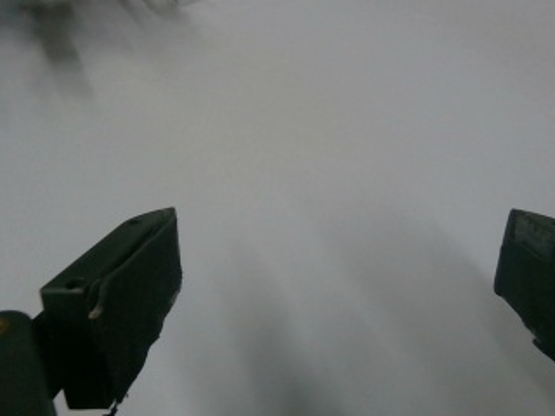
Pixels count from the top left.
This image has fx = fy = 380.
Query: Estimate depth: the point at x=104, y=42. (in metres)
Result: 0.310 metres
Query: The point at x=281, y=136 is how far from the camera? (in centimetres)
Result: 21.4 centimetres
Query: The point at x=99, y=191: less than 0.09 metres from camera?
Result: no
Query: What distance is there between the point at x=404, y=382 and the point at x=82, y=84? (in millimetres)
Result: 277 millimetres
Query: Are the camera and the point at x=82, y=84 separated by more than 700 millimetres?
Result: no
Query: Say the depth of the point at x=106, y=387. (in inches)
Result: 2.6 inches
